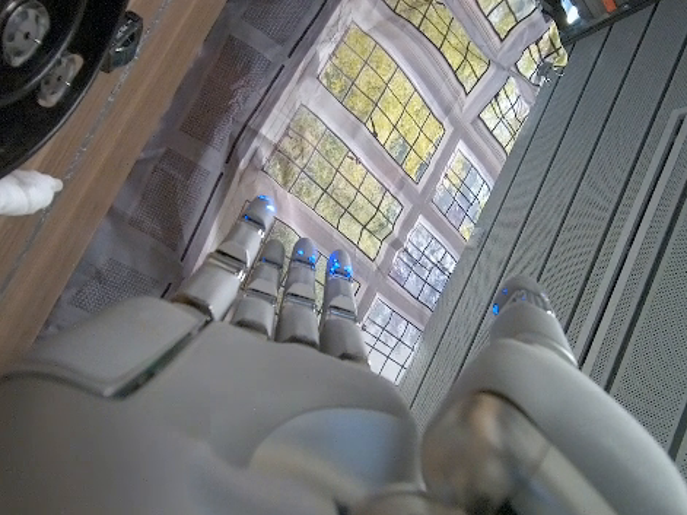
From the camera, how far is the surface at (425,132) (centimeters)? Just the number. 85.4
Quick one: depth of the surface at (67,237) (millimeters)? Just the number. 486
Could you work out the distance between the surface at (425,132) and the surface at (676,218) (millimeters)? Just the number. 1103
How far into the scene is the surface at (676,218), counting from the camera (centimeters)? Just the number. 124.7
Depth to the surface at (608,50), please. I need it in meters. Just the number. 1.845
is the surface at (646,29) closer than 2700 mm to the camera yep
